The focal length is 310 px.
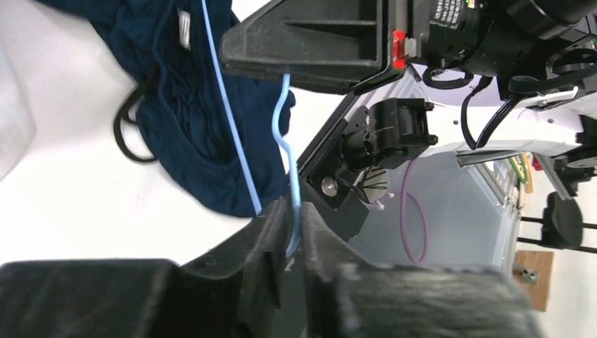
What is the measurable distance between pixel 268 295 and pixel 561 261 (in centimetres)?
266.1

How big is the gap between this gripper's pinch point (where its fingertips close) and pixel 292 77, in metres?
0.074

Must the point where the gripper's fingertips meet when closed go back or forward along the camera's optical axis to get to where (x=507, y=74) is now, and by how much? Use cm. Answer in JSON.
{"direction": "forward", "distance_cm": 8.0}

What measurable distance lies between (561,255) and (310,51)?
8.724 ft

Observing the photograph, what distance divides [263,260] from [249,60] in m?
0.104

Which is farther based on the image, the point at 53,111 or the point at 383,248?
the point at 383,248

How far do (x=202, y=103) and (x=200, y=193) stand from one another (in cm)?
10.7

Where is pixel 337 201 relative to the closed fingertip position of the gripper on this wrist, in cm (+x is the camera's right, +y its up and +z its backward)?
(5.9, -2.7, -32.2)

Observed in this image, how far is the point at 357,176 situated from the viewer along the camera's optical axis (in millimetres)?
505

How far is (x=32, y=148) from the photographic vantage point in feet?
0.934

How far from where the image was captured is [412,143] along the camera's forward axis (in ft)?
1.248

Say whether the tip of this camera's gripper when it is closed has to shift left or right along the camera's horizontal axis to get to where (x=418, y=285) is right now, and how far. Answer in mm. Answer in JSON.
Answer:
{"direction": "right", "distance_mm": 17}

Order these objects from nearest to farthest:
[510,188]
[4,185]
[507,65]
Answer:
[507,65]
[4,185]
[510,188]

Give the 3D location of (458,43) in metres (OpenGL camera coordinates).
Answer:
(0.100, 0.083, -0.195)

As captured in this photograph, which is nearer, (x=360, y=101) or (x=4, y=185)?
(x=4, y=185)

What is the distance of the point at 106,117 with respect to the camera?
32.5 cm

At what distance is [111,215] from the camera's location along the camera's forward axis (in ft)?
1.016

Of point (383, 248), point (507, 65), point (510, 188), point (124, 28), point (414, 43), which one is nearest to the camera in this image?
point (414, 43)

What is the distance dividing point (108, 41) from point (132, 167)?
0.143 meters

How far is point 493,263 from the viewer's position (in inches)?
28.15

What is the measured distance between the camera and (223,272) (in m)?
0.064

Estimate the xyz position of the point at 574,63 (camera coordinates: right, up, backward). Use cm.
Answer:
(19.5, 7.8, -21.6)

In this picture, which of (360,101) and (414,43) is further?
(360,101)

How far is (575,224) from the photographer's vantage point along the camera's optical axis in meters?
1.571

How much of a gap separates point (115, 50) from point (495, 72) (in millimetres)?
372

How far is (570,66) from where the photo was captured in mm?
216

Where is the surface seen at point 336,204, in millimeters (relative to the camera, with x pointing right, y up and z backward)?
(51, -49, -469)
